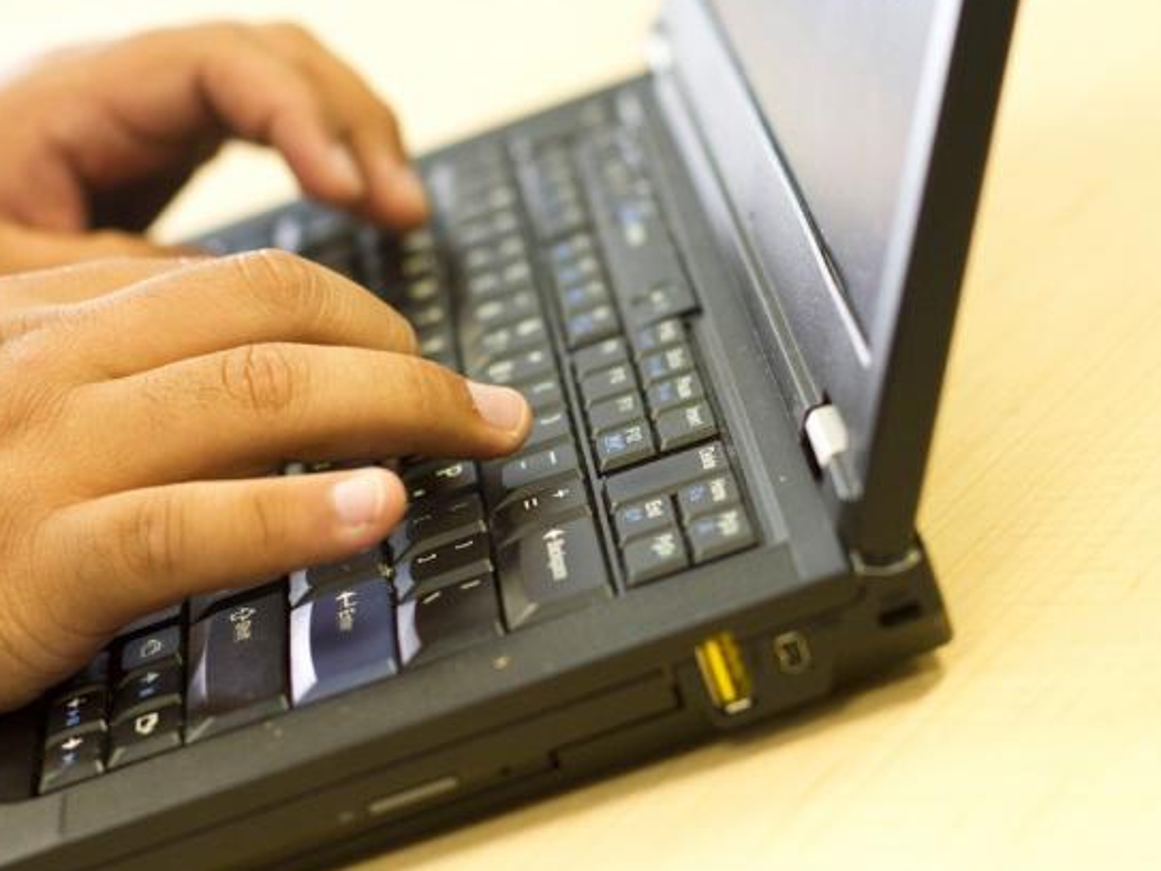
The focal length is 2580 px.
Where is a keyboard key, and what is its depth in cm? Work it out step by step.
Pixel: (238, 664)
Edges: (202, 737), (272, 591)
Size in pixels = √((272 - 202)² + (737 - 591)²) = 162 px
True size ≈ 2.8 cm
Depth = focal length · true size / size in pixels = 2580 · 2.8 / 162 = 44.6 cm
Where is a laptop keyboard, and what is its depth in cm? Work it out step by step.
Pixel: (469, 529)
Edges: (65, 786), (668, 234)
Size in pixels = √((668 - 65)² + (786 - 234)²) = 818 px
True size ≈ 14.8 cm
Depth = focal length · true size / size in pixels = 2580 · 14.8 / 818 = 46.7 cm
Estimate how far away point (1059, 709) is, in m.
0.424
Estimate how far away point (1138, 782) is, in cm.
40.8
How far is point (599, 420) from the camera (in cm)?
48.1
